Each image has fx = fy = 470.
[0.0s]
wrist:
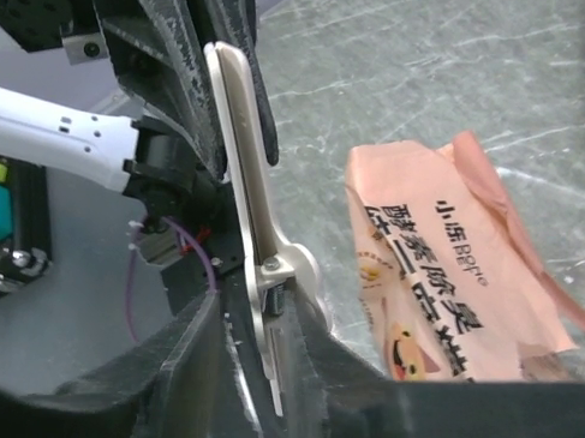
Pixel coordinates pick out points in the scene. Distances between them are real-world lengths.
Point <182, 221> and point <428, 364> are 340 millimetres apart.
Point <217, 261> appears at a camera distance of 549 millimetres.
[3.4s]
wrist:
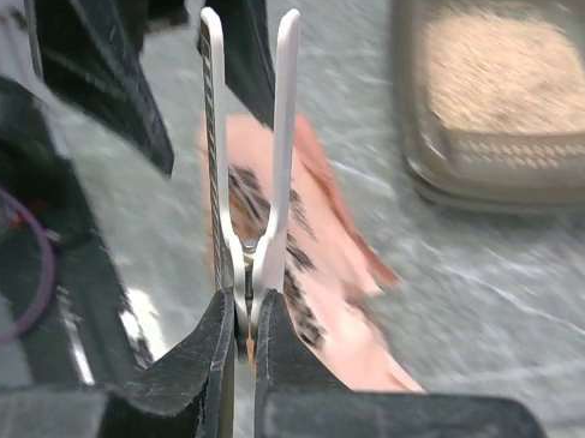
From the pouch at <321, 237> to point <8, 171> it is 328 millimetres.
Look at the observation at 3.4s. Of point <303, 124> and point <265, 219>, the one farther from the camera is point <303, 124>.
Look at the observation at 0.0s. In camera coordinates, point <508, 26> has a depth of 542 millimetres.
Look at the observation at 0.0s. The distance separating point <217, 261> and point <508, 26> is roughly 417 millimetres.
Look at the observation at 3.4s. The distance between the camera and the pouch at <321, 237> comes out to 384 millimetres.
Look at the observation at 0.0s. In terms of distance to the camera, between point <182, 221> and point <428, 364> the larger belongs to point <182, 221>.
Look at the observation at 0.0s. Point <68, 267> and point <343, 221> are 396 millimetres apart.
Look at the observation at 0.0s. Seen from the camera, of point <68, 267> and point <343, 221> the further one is point <68, 267>.
